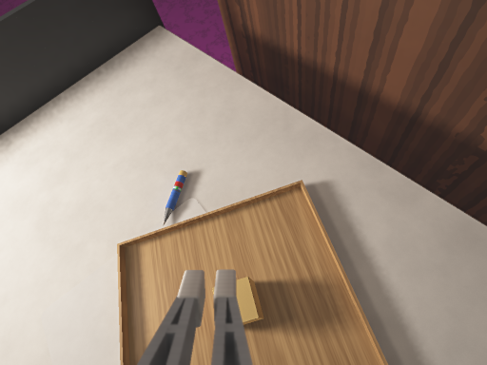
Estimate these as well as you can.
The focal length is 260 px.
Prompt: Tell me how to nudge the arm so it's aiming right at the cube. Answer in centimeters.
Response: The offset is 2.1 centimetres right and 14.7 centimetres down.

Prompt: how much to nudge the hand left or right for the surface at 157,163
Answer in centimeters.
Response: Looks like 13.4 centimetres left.

Prompt: What is the Euclidean distance from the gripper fingertips to the tray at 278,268? Answer in centimeters.
Response: My estimate: 26.2 centimetres.

